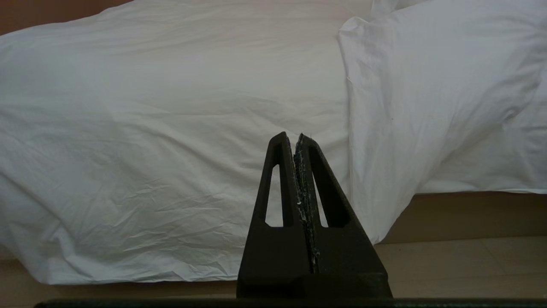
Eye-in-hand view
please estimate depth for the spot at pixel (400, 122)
Maybe 475 mm.

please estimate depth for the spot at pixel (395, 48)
Maybe 522 mm.

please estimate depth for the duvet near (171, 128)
Maybe 514 mm.

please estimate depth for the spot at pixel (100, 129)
Maybe 505 mm.

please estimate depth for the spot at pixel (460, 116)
Maybe 470 mm.

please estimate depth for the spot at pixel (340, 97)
Maybe 518 mm.

